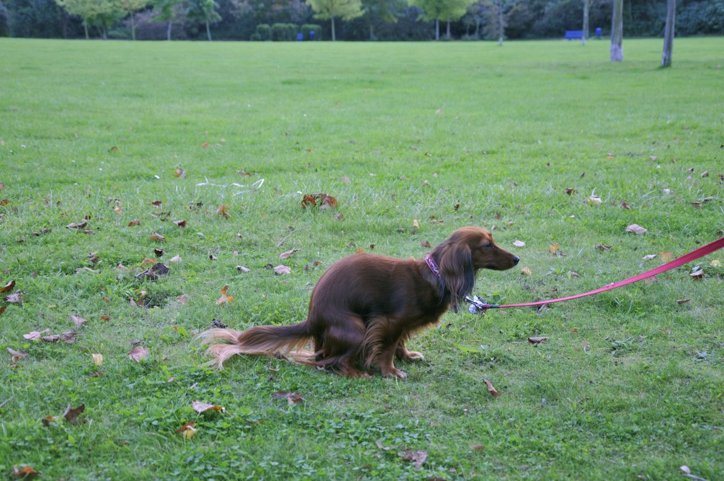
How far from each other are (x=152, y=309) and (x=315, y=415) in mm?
2045

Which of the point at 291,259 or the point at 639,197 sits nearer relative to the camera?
the point at 291,259

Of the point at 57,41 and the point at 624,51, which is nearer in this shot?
the point at 624,51

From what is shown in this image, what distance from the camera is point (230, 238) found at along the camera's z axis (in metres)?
6.56

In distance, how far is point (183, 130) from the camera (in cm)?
1253

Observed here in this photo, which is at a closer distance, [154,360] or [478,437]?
[478,437]

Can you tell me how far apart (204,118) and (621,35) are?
63.3 feet

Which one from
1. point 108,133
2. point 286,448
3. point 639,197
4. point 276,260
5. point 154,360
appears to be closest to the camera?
point 286,448

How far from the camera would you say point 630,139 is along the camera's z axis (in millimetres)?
11062

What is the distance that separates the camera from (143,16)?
235 feet

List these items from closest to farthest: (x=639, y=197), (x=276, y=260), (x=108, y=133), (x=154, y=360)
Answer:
(x=154, y=360) → (x=276, y=260) → (x=639, y=197) → (x=108, y=133)

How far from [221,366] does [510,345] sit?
207cm

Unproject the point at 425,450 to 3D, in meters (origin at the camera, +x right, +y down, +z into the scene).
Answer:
(0.34, 1.11, 3.28)

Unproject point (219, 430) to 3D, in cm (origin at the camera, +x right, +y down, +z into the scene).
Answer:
(-79, 105, 345)

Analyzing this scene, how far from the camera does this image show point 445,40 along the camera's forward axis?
67625 mm

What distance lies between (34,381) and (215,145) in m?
7.78

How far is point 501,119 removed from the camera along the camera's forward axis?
1345 centimetres

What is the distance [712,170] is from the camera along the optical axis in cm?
870

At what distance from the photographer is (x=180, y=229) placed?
6.69 meters

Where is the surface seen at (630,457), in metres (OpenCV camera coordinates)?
(1.38, 1.12, 3.20)

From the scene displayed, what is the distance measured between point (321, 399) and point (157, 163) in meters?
6.99

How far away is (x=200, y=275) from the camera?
18.6 feet

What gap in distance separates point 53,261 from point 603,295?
195 inches
